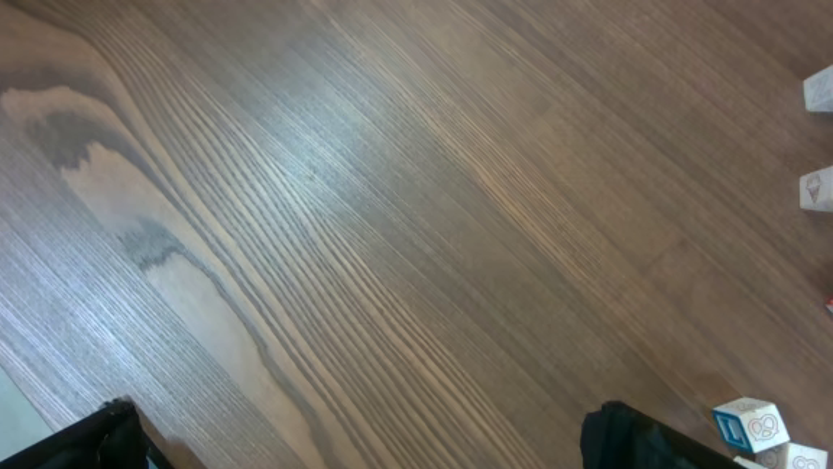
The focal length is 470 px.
Compute the distance between the fingertips and the blue-marked cube near column 751, row 424. Measure in millimetres. Return JSON. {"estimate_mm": 404}
